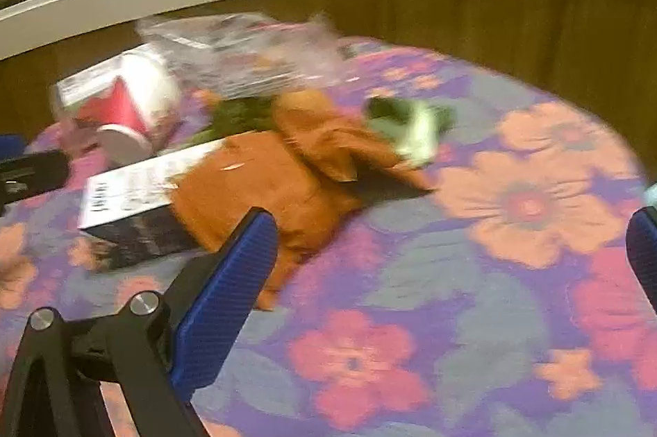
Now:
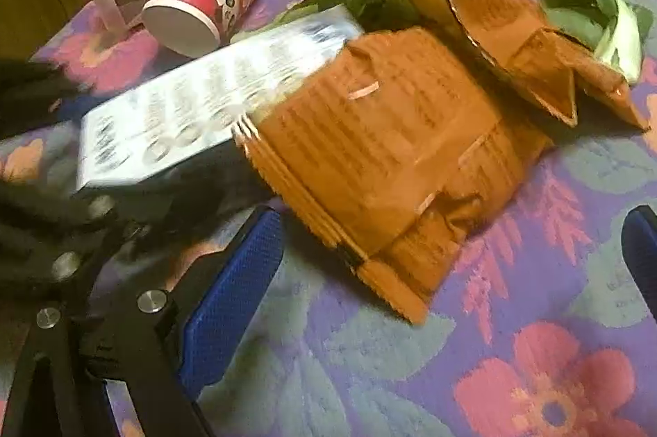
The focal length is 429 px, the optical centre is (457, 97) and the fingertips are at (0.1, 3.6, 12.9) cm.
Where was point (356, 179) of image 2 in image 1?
[226, 218]
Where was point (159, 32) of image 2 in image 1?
[109, 150]
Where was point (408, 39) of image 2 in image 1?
[258, 138]
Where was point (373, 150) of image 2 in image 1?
[234, 201]
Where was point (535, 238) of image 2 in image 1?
[346, 261]
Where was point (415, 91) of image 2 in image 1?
[263, 168]
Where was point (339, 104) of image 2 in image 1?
[216, 174]
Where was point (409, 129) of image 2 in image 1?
[258, 189]
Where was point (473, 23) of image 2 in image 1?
[295, 129]
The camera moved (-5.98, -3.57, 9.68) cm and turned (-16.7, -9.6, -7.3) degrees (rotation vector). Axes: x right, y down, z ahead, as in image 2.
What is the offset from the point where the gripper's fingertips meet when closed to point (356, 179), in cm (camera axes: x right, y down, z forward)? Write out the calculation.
In image 1: (226, 218)
Lens distortion: too large to triangulate
Depth by eye ≈ 12.0 cm
Right of the camera = (x - centre x) * depth / focal length = (356 - 457) * 12.0 / 429 = -2.8 cm
Down from the camera = (y - centre y) * depth / focal length = (179 - 97) * 12.0 / 429 = 2.3 cm
Offset = (right, down, depth) - fingertips = (-2.8, 2.3, 12.0) - (0.1, 3.6, 12.9) = (-2.9, -1.3, -0.9) cm
Between the fingers? maybe
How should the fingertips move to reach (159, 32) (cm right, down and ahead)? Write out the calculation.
In image 1: (109, 150)
Lens distortion: too large to triangulate
Depth by eye ≈ 19.6 cm
Right of the camera ≈ -16.7 cm
Down from the camera ≈ -3.6 cm
Offset = (right, down, depth) - fingertips = (-16.7, -3.6, 19.6) - (0.1, 3.6, 12.9) = (-16.8, -7.2, 6.7) cm
Between the fingers? no
